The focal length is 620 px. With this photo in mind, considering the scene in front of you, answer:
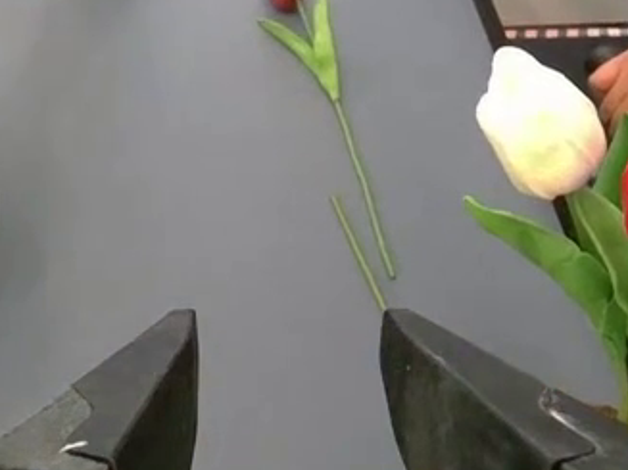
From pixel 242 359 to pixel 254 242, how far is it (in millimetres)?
92

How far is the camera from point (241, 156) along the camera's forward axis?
0.509m

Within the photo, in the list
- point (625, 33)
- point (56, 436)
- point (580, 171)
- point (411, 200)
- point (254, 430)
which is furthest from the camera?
point (625, 33)

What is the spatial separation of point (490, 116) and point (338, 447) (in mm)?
283

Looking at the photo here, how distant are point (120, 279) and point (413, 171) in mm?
254

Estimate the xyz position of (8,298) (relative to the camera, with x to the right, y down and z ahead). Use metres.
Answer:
(-0.217, 0.045, 0.417)

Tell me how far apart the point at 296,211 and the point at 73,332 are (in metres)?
0.191

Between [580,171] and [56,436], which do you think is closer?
[56,436]

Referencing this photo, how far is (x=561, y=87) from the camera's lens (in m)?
0.197

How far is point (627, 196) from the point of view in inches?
7.19

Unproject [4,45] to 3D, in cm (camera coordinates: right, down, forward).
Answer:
(-27.6, -17.0, 52.2)

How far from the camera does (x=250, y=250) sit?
470 mm

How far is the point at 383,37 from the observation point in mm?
599

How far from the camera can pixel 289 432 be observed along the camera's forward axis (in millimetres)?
412

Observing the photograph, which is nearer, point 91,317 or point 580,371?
point 91,317

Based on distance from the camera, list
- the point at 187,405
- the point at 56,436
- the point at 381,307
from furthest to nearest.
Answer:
the point at 381,307, the point at 187,405, the point at 56,436

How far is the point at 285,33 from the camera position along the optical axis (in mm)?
573

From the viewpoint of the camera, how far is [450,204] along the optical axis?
520 mm

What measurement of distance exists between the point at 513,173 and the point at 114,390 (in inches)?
6.19

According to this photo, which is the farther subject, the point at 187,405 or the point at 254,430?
the point at 254,430

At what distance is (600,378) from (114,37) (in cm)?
48.1

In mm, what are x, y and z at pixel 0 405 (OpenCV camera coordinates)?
(-205, 112, 384)

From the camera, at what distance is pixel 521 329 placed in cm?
47.7
